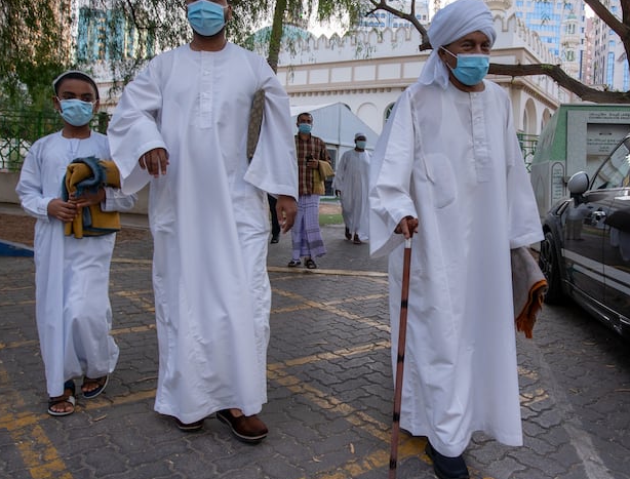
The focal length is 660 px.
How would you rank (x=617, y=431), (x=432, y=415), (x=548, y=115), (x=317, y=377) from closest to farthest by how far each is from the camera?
1. (x=432, y=415)
2. (x=617, y=431)
3. (x=317, y=377)
4. (x=548, y=115)

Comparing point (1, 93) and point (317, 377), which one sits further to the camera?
point (1, 93)

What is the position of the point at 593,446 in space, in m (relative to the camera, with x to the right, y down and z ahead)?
(1.37, 1.02, 3.25)

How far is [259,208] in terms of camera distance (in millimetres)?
3362

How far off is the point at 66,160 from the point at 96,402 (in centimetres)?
133

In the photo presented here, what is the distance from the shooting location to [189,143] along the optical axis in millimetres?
3245

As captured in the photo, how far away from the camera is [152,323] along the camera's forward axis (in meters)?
5.37

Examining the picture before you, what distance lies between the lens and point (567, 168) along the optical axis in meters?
10.8

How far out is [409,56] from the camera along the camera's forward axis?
3784 centimetres

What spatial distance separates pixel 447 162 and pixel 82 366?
2.27 metres

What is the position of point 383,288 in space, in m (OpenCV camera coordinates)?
(0.75, 0.54, 7.27)

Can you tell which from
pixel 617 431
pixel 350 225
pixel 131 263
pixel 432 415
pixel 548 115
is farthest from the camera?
pixel 548 115

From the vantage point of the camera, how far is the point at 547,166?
35.8 feet

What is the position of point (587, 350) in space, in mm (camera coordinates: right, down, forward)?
(2084, 847, 5033)

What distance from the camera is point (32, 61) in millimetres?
10532

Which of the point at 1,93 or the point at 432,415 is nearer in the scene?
the point at 432,415

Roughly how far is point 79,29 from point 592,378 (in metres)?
9.37

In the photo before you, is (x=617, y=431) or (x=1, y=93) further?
(x=1, y=93)

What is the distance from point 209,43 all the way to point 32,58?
842 centimetres

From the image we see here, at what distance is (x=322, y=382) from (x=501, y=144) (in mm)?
1877

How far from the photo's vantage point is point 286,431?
333 centimetres

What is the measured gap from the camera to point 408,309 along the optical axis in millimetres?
3031

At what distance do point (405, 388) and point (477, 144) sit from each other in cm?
119
